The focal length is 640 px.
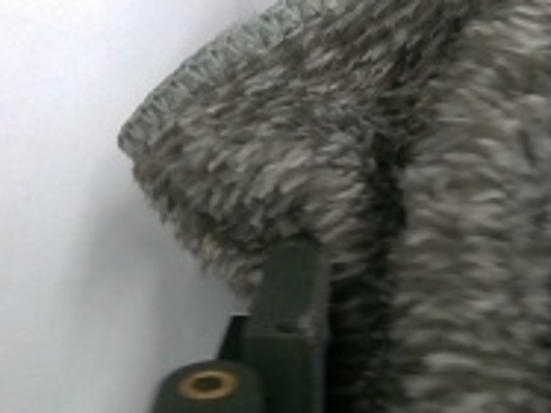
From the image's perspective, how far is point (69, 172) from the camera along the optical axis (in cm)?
15.6

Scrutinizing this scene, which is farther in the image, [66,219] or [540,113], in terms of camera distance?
[66,219]

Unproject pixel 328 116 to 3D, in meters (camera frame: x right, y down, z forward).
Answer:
(0.007, -0.012, 0.085)

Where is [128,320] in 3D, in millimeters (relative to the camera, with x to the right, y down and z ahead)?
(-32, 25, 146)

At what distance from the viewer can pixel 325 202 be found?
8.4 centimetres

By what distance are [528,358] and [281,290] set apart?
1.16 inches

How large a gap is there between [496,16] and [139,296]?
0.102 metres

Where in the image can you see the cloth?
[496,107]

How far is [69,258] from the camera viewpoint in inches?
5.87

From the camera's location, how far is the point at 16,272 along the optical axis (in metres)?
0.147

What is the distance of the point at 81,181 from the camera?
15.5 cm

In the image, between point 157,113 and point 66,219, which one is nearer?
point 157,113

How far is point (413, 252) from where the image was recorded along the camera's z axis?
2.84 inches

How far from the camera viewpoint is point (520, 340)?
6.7 cm

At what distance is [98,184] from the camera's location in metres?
0.156

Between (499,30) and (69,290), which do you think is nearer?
(499,30)

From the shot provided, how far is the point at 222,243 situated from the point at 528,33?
0.158 feet

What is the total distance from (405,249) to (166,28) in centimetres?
11.8
